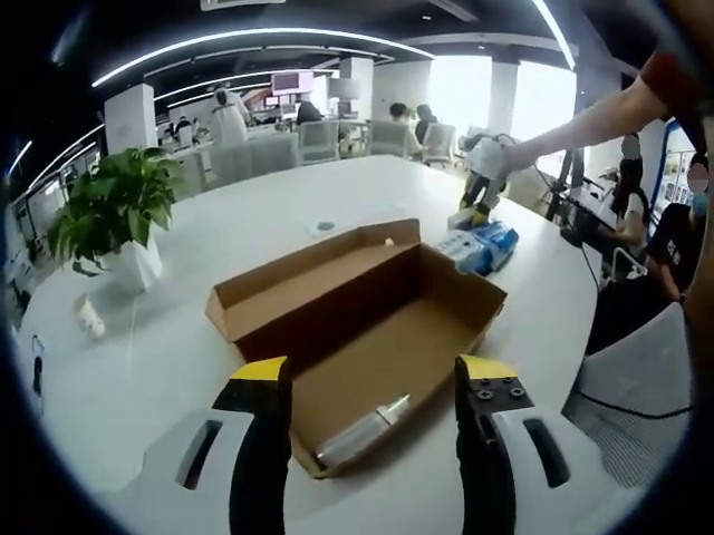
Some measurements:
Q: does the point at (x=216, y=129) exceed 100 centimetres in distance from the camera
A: Yep
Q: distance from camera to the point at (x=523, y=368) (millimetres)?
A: About 262 millimetres
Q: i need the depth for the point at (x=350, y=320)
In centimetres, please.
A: About 31 centimetres
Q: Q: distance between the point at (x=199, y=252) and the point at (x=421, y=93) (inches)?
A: About 233 inches
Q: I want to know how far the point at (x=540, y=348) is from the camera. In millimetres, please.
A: About 284 millimetres
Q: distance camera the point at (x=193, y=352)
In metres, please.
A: About 0.26 metres
